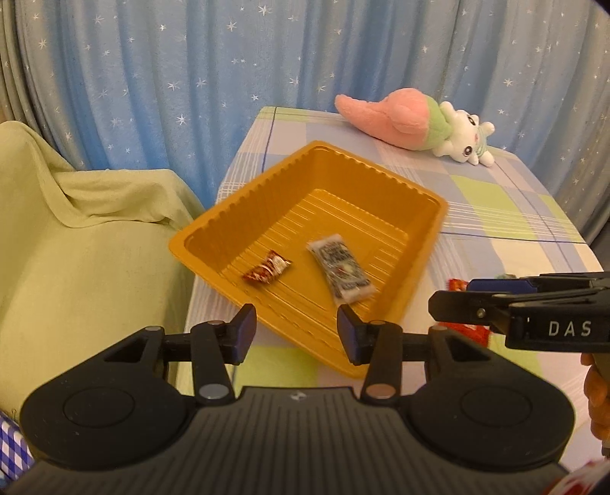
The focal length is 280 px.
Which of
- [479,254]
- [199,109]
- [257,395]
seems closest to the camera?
[257,395]

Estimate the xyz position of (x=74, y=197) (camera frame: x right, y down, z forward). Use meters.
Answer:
(-0.780, -0.153, 0.759)

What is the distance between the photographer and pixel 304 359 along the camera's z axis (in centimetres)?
25.3

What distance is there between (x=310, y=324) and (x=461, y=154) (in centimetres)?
51.9

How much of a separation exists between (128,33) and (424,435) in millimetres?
997

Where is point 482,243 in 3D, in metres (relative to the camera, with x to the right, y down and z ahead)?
(0.294, 0.004, 0.386)

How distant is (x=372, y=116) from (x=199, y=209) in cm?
58.3

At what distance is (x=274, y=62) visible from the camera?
2.093ft

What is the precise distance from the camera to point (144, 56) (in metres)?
0.61

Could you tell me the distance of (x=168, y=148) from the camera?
818mm

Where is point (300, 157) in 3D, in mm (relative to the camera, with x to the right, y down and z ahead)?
(3, -113, 374)

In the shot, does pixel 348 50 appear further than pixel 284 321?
Yes

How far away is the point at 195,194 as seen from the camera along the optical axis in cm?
93.1

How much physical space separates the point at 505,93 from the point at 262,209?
84.0 centimetres

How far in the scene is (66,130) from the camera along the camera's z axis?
698 mm

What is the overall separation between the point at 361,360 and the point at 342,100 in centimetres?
60.6

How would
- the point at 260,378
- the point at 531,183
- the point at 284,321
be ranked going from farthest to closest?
the point at 531,183 > the point at 260,378 > the point at 284,321

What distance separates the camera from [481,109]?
682mm

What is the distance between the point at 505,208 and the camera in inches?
18.27

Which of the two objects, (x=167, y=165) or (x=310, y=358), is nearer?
(x=310, y=358)

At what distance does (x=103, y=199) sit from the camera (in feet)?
2.51

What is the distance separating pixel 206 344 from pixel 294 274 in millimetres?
237

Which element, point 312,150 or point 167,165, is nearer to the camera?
point 312,150
